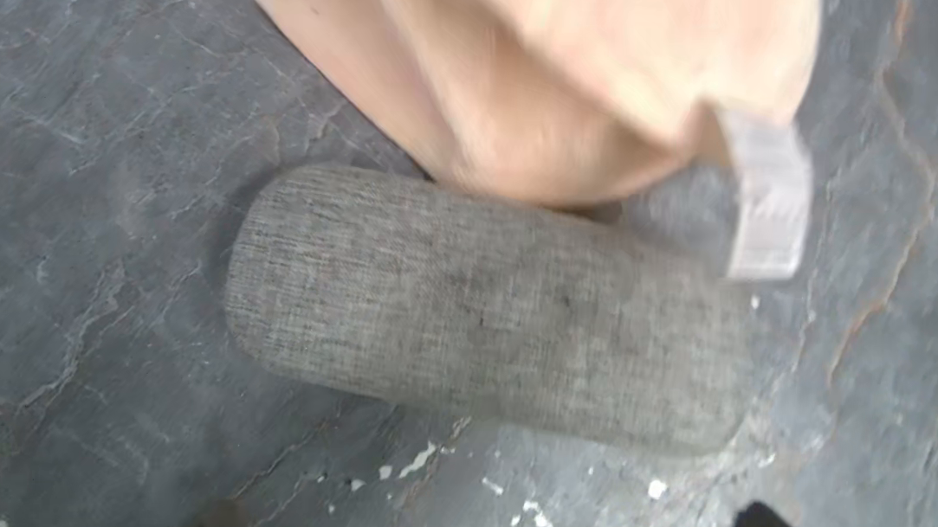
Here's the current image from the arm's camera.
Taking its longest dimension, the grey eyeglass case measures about 6.3 inches.
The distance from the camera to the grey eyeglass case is 6.6 inches.
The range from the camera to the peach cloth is 5.3 inches.
